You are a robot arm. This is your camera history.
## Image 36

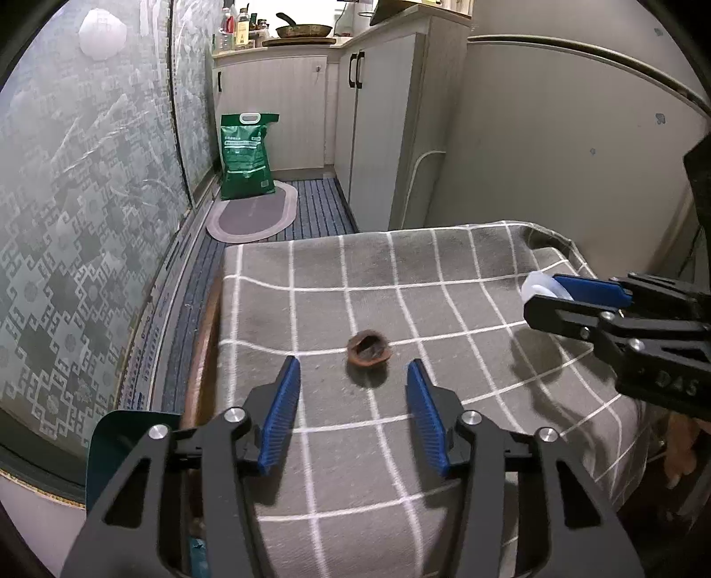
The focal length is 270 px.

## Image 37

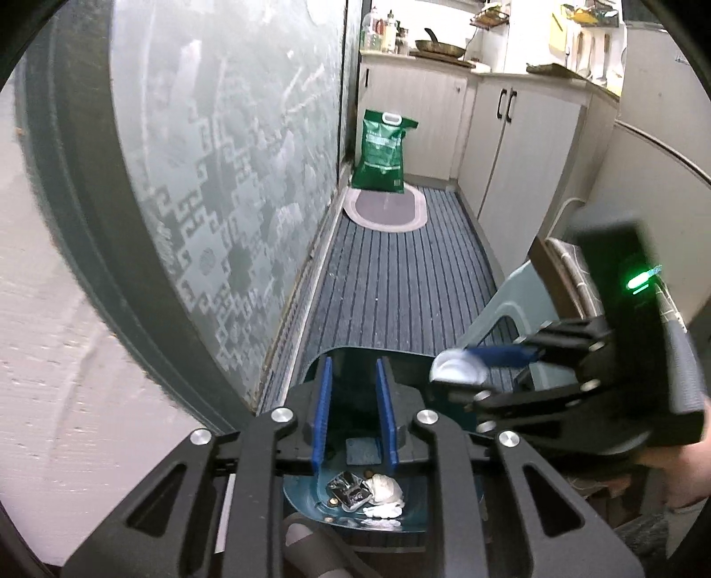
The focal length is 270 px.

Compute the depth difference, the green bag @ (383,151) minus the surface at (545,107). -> The offset in depth of the green bag @ (383,151) relative to the surface at (545,107) is 72 cm.
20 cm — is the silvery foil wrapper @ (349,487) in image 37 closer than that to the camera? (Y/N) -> N
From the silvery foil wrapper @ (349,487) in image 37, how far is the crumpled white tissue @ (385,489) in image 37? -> The distance from the silvery foil wrapper @ (349,487) in image 37 to the crumpled white tissue @ (385,489) in image 37 is 7 cm.
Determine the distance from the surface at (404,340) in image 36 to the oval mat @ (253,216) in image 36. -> The segment joining the surface at (404,340) in image 36 and the oval mat @ (253,216) in image 36 has a length of 107 cm.
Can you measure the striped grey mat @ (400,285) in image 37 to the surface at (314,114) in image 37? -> distance from the striped grey mat @ (400,285) in image 37 to the surface at (314,114) in image 37 is roughly 55 cm
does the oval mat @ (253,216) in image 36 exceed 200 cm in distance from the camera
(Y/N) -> N
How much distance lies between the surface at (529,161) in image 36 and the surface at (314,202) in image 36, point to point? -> Straight-line distance, the surface at (529,161) in image 36 to the surface at (314,202) in image 36: 102 cm.
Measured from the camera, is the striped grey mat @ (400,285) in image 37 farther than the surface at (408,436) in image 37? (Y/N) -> Y
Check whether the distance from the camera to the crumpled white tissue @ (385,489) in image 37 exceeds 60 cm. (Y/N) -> N
